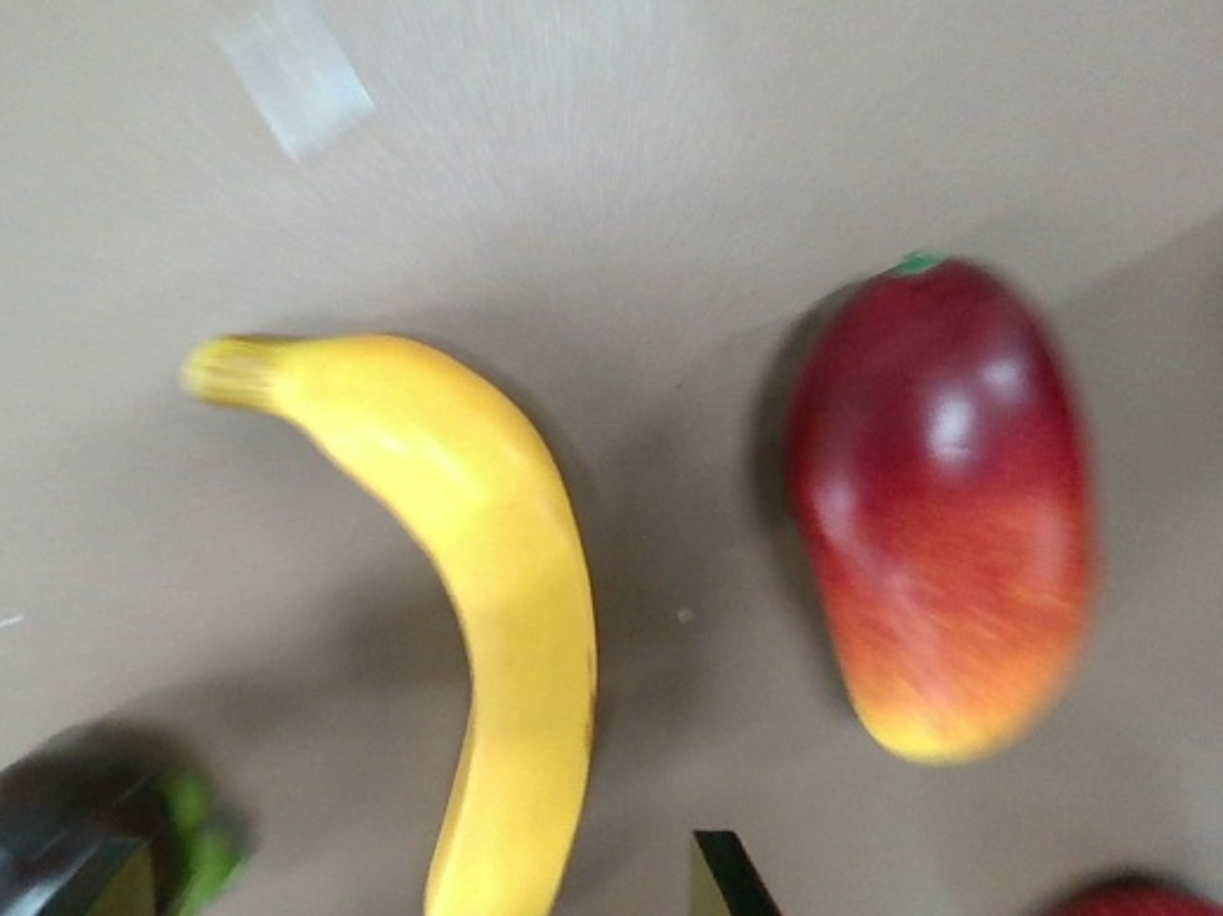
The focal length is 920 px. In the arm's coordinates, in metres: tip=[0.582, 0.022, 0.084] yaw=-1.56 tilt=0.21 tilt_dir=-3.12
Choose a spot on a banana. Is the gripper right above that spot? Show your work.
Banana: at (501, 619)
Spot straight below the gripper: (444, 636)
Gap right in the image ≈ 0.015 m
Gap up in the image ≈ 0.019 m
Image right, in the arm's axes = (cos(yaw), sin(yaw)) = (cos(-1.56), sin(-1.56)) = (0.011, -1.000)
Image up, in the arm's axes = (-sin(yaw), cos(yaw)) = (1.000, 0.011)
Move = gap right × image right + gap up × image up = 0.015 × (0.011, -1.000) + 0.019 × (1.000, 0.011) = (0.019, -0.015) m
Goal = tip + move = (0.582, 0.022) + (0.019, -0.015) = (0.601, 0.007) m
Distance to move = √(0.019² + (-0.015)²) = 0.024 m
Lined up (within 0.02 m)? 0.024 ≥ 0.02, so no
